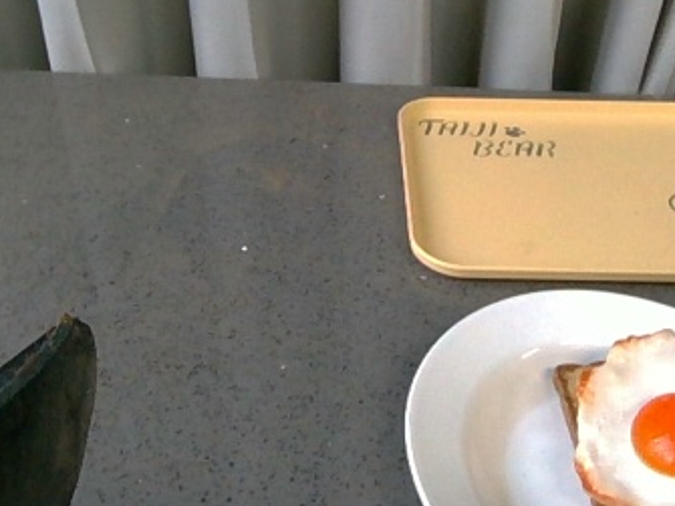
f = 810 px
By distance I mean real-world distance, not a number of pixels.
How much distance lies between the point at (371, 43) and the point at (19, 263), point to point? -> 34.1 cm
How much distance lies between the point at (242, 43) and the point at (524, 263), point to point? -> 32.1 cm
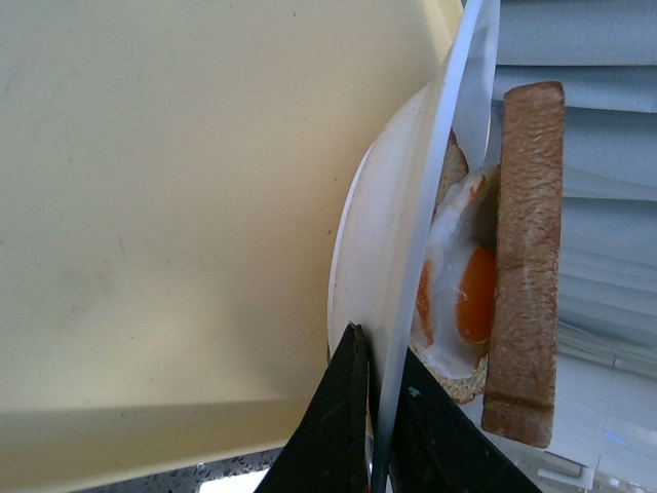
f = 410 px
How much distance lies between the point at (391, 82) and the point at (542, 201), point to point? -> 10.7 cm
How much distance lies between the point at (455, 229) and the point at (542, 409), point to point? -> 5.5 cm
